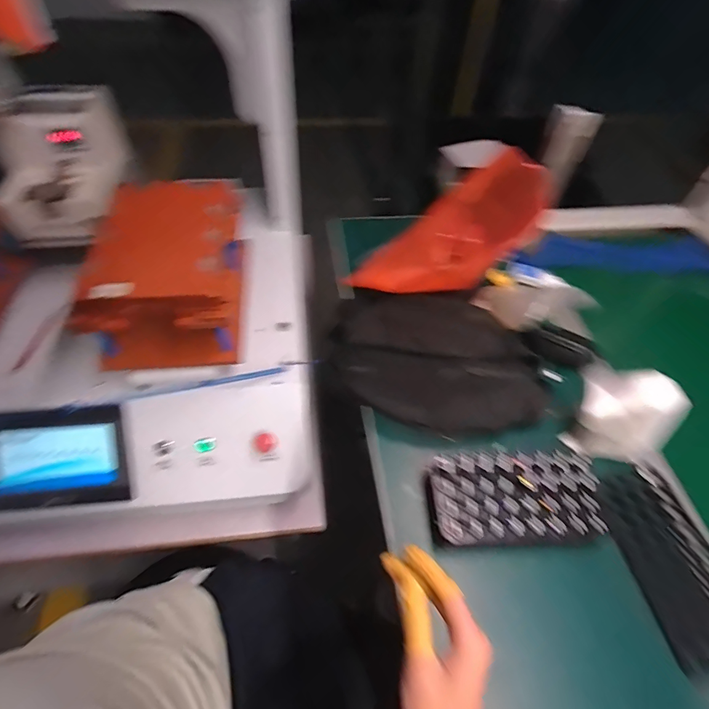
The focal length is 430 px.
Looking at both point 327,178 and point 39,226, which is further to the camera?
point 327,178

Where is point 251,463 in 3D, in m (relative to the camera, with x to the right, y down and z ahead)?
(-0.156, 0.165, 0.647)

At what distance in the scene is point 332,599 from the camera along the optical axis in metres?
0.597

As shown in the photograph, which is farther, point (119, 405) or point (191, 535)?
point (191, 535)

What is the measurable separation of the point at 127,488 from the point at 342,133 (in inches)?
79.86

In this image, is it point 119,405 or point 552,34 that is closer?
point 119,405

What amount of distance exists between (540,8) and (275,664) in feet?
6.499

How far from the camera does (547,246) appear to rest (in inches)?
33.54

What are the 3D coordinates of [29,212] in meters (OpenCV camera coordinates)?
(-0.469, -0.205, 0.618)

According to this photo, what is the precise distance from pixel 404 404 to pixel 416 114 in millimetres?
1830

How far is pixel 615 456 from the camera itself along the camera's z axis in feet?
1.861

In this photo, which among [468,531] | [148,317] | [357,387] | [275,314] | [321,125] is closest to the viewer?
[468,531]

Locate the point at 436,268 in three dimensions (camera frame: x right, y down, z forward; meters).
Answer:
(0.098, -0.104, 0.514)

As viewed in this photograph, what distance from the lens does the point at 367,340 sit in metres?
0.639

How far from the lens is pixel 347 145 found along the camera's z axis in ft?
7.166

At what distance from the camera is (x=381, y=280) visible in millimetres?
676

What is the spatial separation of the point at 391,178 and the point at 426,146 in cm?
24.0

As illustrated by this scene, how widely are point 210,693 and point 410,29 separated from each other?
7.172 feet

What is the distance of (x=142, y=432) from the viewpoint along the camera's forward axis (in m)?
0.621

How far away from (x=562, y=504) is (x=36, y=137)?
0.866 meters

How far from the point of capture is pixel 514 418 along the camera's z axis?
0.582m

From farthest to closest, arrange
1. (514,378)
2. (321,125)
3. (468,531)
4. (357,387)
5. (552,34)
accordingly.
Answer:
(321,125)
(552,34)
(357,387)
(514,378)
(468,531)

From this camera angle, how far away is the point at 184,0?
1.936 ft
